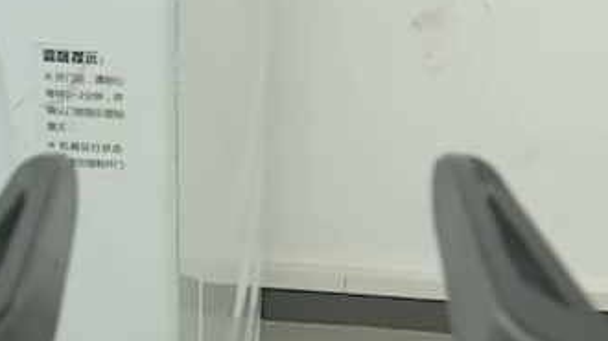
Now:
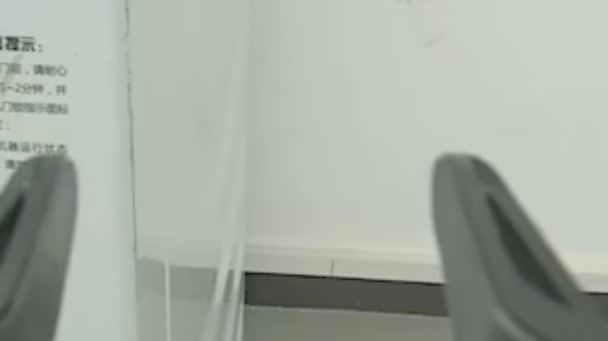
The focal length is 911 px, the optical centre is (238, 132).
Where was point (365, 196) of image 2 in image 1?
[376, 215]
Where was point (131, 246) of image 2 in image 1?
[175, 243]
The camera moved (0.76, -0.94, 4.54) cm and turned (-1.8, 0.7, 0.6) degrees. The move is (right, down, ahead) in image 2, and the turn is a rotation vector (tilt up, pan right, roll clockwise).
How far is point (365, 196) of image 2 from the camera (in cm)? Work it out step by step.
In image 1: (376, 215)
Lens distortion: small
Without the rotation = (376, 215) rotated by (1.8, -0.7, -0.6) degrees = (365, 185)
Disparity in y = 185 - 196 = -11 px
Pixels from centre = 185 - 132 = 53 px
Depth = (focal length × move down - pixels from centre × move ahead) / disparity = (911 × (-0.94) - 53 × 4.54) / (-11) = (-856.34 - 240.62) / (-11) = -1096.96 / (-11) = 99.7 cm
